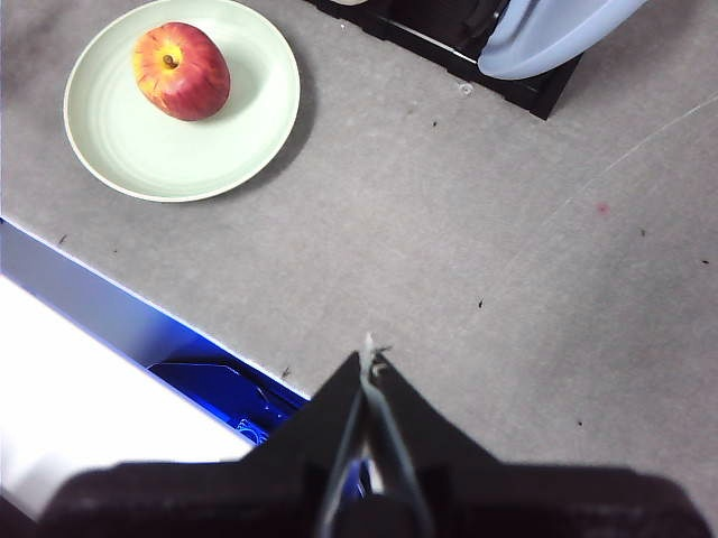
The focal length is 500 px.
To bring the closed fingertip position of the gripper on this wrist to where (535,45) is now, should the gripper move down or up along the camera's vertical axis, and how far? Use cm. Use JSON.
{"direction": "up", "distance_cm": 18.5}

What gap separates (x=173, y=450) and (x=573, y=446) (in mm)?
296

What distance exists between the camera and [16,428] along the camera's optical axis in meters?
0.38

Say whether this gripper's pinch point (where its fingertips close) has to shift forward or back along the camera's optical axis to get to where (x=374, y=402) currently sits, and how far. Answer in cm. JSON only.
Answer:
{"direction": "back", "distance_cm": 2.8}

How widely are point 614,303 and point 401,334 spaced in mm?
171

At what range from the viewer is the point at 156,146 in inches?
17.22

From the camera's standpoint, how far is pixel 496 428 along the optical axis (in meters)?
0.38

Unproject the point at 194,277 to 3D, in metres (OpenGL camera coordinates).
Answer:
(-0.141, -0.008, -0.412)

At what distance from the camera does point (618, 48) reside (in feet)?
1.53

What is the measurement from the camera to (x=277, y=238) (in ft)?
1.38

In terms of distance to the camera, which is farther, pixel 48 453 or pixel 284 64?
pixel 284 64

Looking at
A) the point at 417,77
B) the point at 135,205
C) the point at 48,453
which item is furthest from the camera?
the point at 417,77

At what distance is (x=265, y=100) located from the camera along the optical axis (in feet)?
1.47

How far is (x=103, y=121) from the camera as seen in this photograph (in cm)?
43.8

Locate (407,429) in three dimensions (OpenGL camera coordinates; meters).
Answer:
(0.007, -0.029, -0.089)

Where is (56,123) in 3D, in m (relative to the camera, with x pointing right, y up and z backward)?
(-0.275, 0.127, -0.450)

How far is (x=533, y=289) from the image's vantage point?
0.41 m

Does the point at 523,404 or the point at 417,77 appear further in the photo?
the point at 417,77

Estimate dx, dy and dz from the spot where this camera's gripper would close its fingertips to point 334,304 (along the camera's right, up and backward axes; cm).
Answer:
(-2.7, -0.4, -27.3)

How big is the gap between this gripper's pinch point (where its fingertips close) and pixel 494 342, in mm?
283

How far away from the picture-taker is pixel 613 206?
0.42 meters

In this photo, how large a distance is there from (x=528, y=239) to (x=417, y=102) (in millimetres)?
157

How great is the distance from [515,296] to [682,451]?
0.16 metres

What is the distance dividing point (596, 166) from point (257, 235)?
0.966ft

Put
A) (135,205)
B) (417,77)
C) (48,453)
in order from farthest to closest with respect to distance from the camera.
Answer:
(417,77) > (135,205) > (48,453)

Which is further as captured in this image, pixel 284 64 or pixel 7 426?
pixel 284 64

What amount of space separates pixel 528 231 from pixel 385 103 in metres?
0.17
